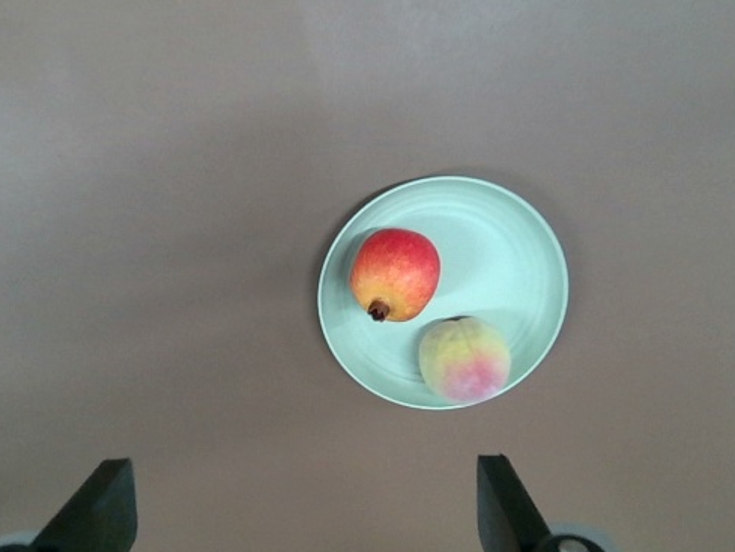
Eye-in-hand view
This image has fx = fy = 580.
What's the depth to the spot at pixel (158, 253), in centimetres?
53.4
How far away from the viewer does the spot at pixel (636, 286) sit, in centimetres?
55.1
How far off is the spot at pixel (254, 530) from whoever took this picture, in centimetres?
63.9
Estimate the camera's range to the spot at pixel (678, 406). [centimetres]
59.4
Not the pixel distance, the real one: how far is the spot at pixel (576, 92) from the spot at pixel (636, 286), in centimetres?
19.0
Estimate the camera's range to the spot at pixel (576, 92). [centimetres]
49.2
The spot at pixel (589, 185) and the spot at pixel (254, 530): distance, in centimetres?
49.5
